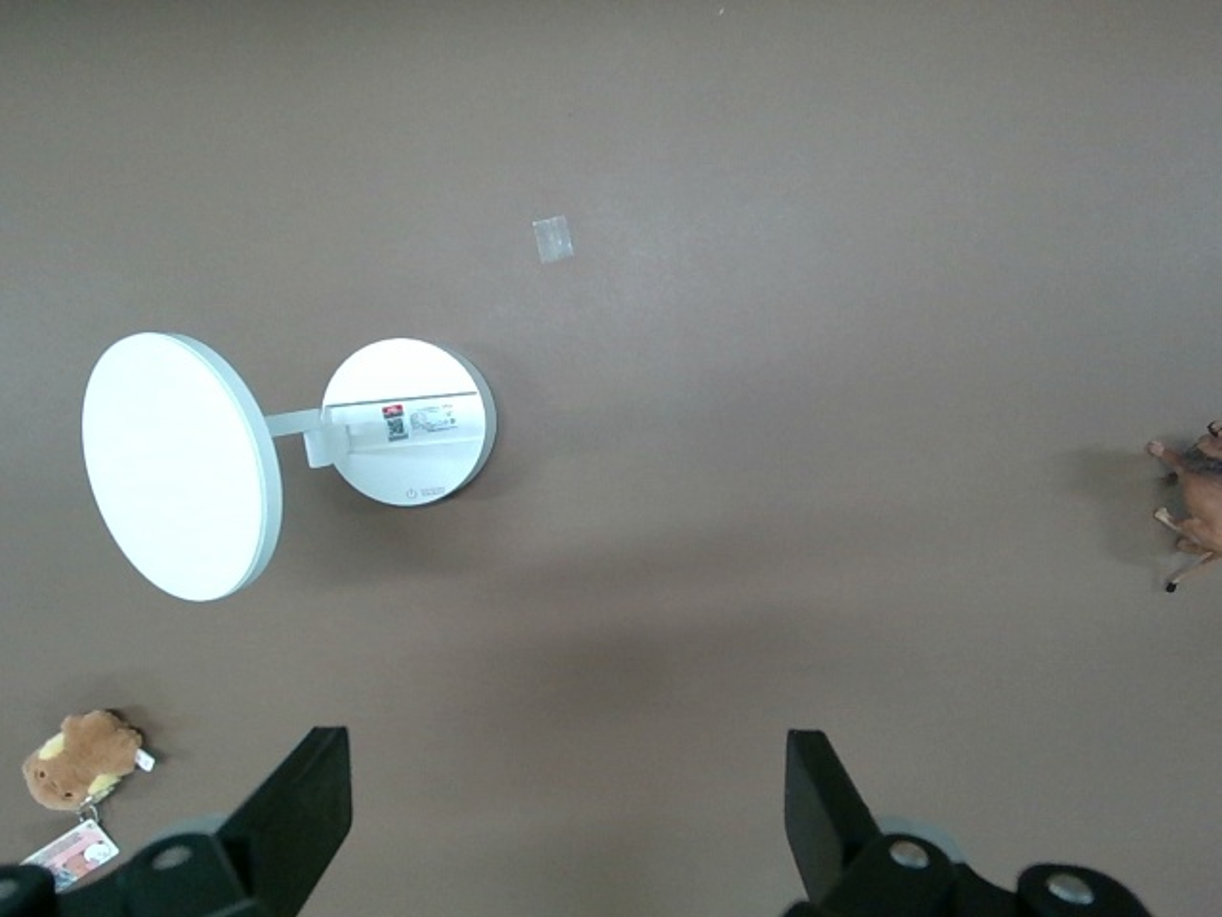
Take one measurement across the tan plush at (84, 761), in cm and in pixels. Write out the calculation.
Physical size ≈ 6.3 cm
Endpoints: (62, 728), (107, 796)
Size in pixels = √((107 − 62)² + (796 − 728)²) = 82 px
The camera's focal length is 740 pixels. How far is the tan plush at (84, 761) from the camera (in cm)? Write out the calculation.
Depth = focal length × physical size ÷ size in pixels = 740 × 6.3 ÷ 82 = 56.9 cm
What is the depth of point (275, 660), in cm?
57.6
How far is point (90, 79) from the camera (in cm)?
53.1
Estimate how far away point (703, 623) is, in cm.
55.9
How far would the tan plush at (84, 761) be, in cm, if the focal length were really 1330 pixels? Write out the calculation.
Depth = focal length × physical size ÷ size in pixels = 1330 × 6.3 ÷ 82 = 102.2 cm
